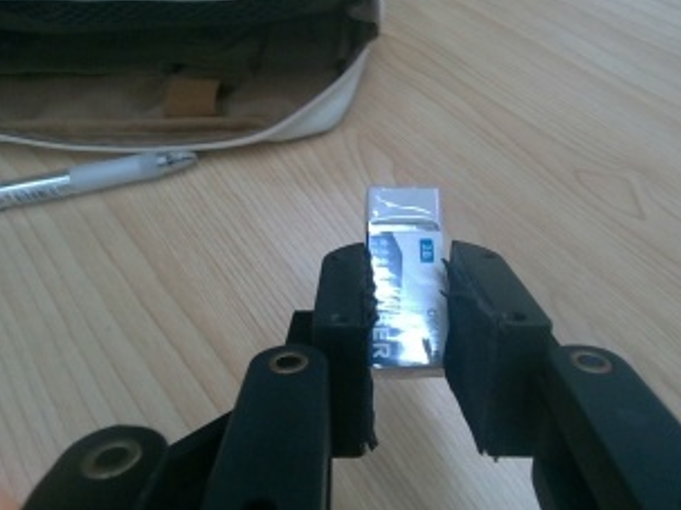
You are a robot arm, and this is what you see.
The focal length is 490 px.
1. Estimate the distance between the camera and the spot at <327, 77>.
0.233 metres
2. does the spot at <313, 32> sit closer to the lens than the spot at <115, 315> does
Nope
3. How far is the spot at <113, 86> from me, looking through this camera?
0.245 metres
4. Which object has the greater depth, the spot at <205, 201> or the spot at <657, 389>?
The spot at <205, 201>
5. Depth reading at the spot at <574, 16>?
0.242 metres
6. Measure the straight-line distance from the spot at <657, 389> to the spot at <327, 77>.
0.186 metres
